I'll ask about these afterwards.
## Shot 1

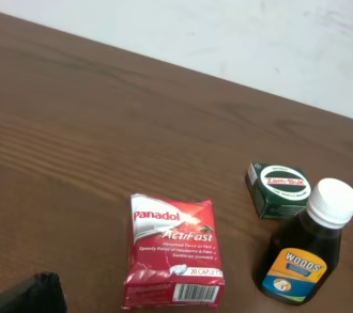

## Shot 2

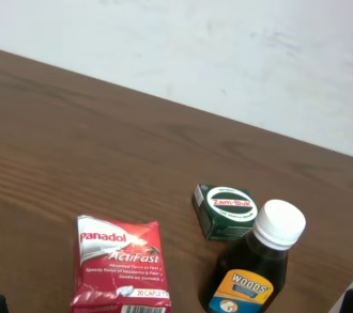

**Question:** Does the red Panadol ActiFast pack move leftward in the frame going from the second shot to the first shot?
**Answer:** No.

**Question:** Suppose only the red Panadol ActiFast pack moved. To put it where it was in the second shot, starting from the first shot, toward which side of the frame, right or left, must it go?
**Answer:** Left.

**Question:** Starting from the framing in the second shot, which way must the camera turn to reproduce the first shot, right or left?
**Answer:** Left.

